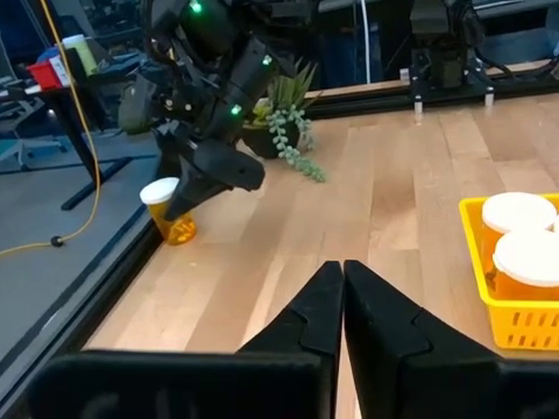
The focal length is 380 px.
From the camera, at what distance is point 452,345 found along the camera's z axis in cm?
5.9

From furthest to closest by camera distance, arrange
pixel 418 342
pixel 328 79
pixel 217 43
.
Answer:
pixel 328 79 > pixel 217 43 > pixel 418 342

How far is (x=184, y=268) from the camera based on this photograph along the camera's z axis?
40.3cm

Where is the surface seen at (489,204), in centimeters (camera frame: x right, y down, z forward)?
(15.5, -0.4, 27.1)

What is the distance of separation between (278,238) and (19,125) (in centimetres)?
424.3

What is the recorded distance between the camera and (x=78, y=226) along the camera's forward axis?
240.0 cm

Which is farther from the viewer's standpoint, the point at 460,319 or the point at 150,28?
the point at 150,28

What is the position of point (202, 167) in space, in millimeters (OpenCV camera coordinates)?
(-72, -40, 356)

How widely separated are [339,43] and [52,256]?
1.973m

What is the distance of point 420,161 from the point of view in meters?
0.481

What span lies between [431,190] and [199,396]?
0.426 meters

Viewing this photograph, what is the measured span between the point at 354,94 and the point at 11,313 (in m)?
1.911

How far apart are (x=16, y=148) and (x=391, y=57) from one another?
397.0 centimetres

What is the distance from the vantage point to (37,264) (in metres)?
2.121

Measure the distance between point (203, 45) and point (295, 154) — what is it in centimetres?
20.9

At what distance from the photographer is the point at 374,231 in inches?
15.08

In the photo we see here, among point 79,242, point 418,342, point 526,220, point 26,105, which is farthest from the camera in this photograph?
point 26,105

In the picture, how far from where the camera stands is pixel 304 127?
555 millimetres

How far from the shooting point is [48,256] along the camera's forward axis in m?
2.169

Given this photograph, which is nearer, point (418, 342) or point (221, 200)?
point (418, 342)

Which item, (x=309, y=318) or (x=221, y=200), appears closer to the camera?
(x=309, y=318)

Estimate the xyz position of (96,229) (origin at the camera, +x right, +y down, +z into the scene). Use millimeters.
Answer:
(-1099, 123, 2305)

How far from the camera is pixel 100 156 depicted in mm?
3372
